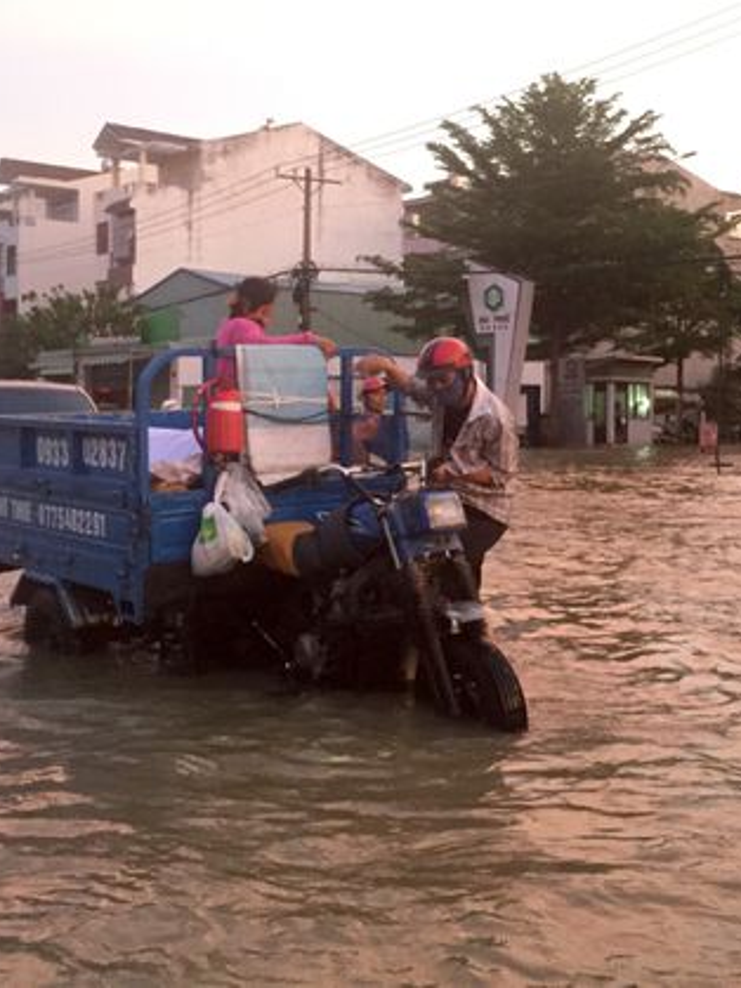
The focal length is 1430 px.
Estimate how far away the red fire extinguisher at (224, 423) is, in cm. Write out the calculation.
Endpoints: (224, 387), (224, 461)
Actual size ~ 33.5 cm
Apparent size = 461 - 387 = 74 px
Depth = focal length * actual size / apparent size = 1430 * 33.5 / 74 = 647.4 cm
